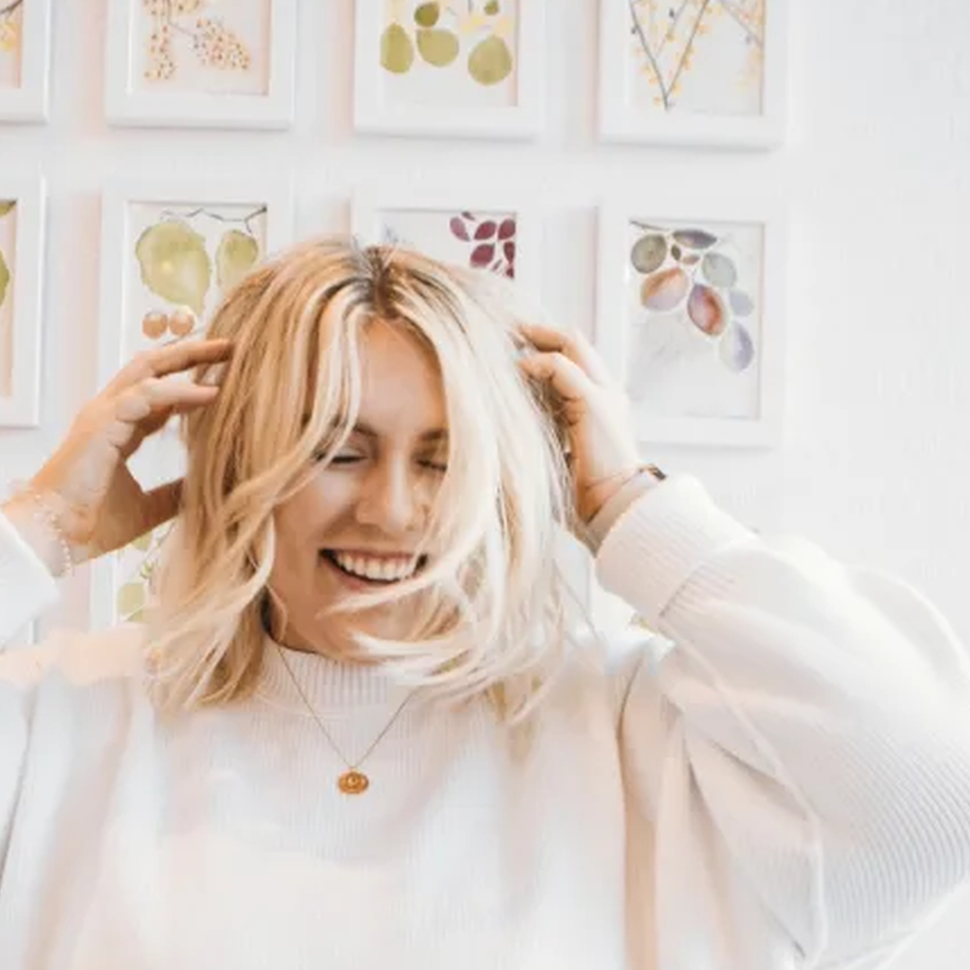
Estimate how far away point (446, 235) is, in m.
1.701
